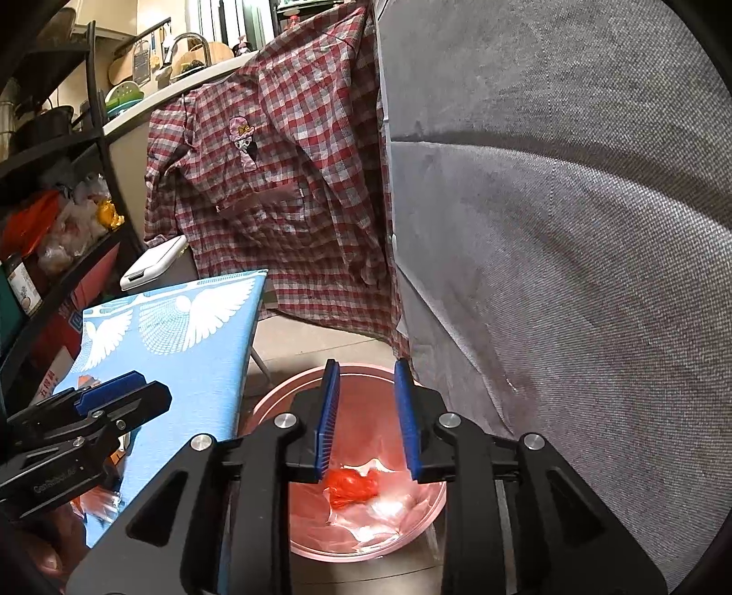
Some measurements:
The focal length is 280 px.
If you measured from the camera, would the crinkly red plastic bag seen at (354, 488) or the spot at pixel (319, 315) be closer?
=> The crinkly red plastic bag seen at (354, 488).
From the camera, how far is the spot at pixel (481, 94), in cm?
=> Roughly 12.5 cm.
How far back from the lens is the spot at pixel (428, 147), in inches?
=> Roughly 9.2 in.
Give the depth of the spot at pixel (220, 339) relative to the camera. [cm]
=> Roughly 36.1 cm.
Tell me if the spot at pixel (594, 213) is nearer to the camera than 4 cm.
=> No.
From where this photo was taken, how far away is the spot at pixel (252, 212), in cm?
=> Roughly 67.7 cm.
